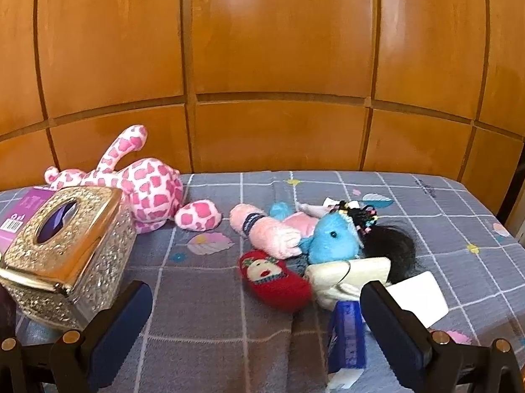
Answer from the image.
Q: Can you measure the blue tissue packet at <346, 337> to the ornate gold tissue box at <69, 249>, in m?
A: 0.258
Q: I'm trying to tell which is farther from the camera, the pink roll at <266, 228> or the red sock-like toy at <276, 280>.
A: pink roll
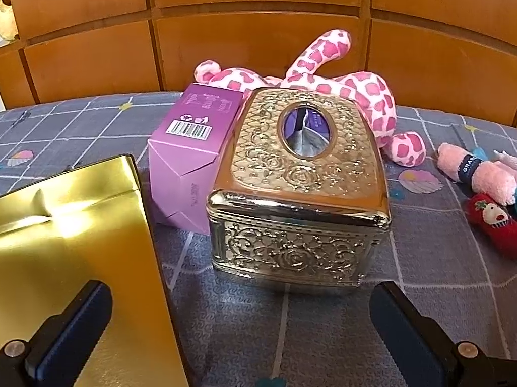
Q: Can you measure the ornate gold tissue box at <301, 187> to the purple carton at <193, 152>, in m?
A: 0.092
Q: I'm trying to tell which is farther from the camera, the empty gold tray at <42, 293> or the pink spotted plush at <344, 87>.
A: pink spotted plush
